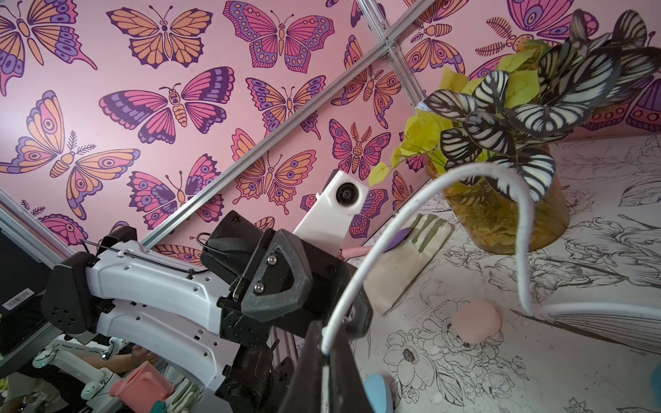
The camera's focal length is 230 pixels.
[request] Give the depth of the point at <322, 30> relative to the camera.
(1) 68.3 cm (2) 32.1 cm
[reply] (1)
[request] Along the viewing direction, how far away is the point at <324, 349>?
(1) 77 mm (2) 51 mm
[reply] (1)
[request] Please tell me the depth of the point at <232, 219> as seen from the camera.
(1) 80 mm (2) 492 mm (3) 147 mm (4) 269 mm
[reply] (4)
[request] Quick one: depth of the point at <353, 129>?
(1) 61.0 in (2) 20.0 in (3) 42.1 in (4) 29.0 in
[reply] (4)
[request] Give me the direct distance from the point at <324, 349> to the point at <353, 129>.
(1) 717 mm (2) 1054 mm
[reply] (1)
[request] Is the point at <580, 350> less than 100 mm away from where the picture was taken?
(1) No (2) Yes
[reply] (1)
